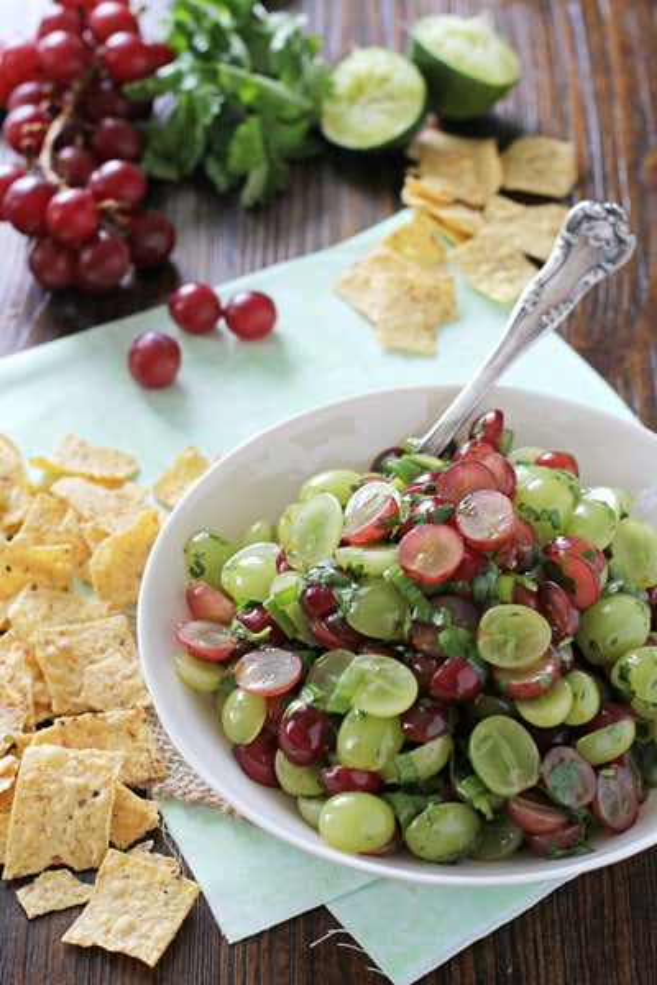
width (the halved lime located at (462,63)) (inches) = 2.0
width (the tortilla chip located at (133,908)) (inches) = 1.7
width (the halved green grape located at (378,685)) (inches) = 0.7
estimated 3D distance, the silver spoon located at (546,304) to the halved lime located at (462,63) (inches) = 9.3
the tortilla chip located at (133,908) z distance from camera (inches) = 22.5
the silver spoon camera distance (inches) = 24.8
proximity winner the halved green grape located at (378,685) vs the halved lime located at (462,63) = halved green grape
